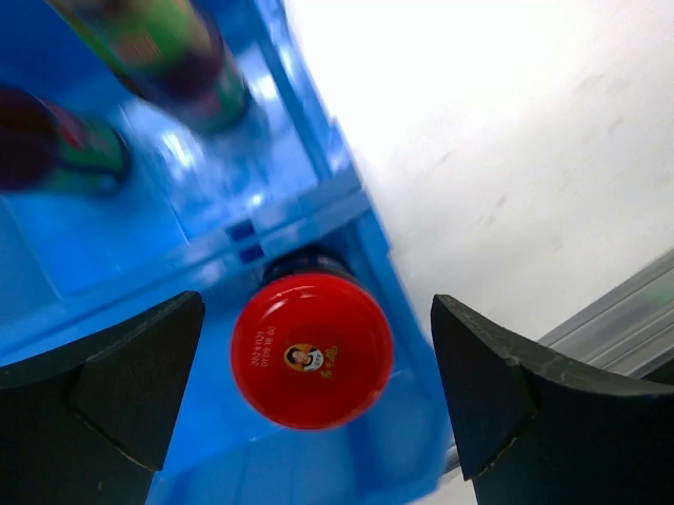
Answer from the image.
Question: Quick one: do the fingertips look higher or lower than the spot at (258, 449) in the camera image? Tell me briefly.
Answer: The fingertips are higher in the camera image.

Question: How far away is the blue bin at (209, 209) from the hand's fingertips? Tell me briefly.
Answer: I'd put it at 16.9cm.

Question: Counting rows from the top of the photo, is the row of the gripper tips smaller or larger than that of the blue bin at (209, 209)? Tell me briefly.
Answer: The row number is larger for the gripper tips.

